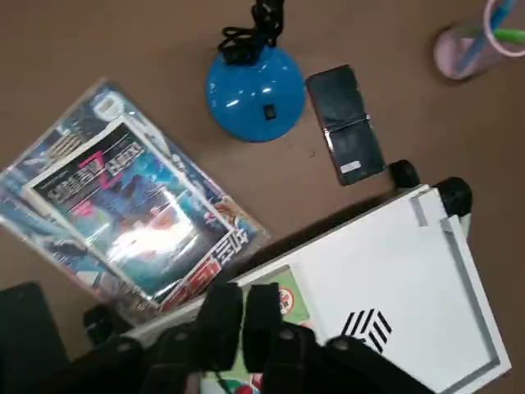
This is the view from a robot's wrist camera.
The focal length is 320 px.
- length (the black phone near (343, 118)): 16.7 cm
